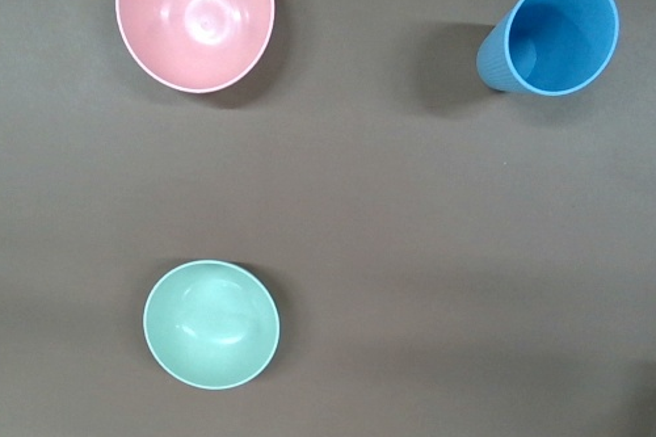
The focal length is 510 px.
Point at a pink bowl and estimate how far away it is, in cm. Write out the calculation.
Position in the image: (196, 22)
Endpoints: (120, 28), (270, 28)
Span in the image = 270 - 120 = 150 px
Physical span ~ 13.2 cm
Depth = focal length * physical span / span in the image = 510 * 13.2 / 150 = 44.9 cm
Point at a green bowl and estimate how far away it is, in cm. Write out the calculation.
Position in the image: (210, 318)
Endpoints: (143, 324), (278, 324)
Span in the image = 278 - 143 = 135 px
Physical span ~ 14.0 cm
Depth = focal length * physical span / span in the image = 510 * 14.0 / 135 = 52.9 cm
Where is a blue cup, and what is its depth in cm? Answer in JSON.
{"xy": [555, 42], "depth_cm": 44.3}
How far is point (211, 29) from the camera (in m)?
0.477
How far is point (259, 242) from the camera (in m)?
0.536
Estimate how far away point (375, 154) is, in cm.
50.7
